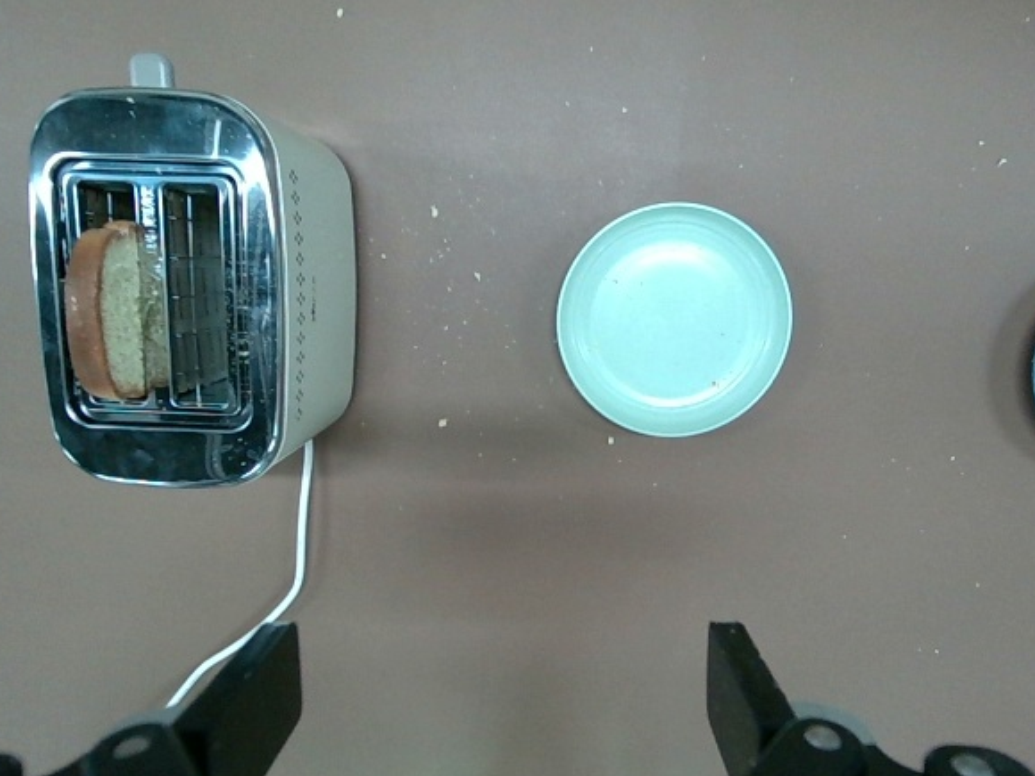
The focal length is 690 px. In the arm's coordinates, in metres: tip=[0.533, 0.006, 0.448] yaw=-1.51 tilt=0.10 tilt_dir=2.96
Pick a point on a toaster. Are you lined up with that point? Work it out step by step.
Toaster: pixel (241, 202)
Spot straight below the gripper: (551, 347)
Gap right in the picture ~ -0.180 m
Gap up in the picture ~ 0.120 m
Picture right, in the arm's axes = (cos(yaw), sin(yaw)) = (cos(-1.51), sin(-1.51)) = (0.061, -0.998)
Picture up, in the arm's axes = (-sin(yaw), cos(yaw)) = (0.998, 0.061)
Move = gap right * picture right + gap up * picture up = -0.180 * (0.061, -0.998) + 0.120 * (0.998, 0.061) = (0.109, 0.187) m
Target = tip + move = (0.533, 0.006) + (0.109, 0.187) = (0.642, 0.193) m
Distance to move = sqrt(0.109**2 + 0.187**2) = 0.216 m
Lined up (within 0.02 m)? 0.216 >= 0.02, so no
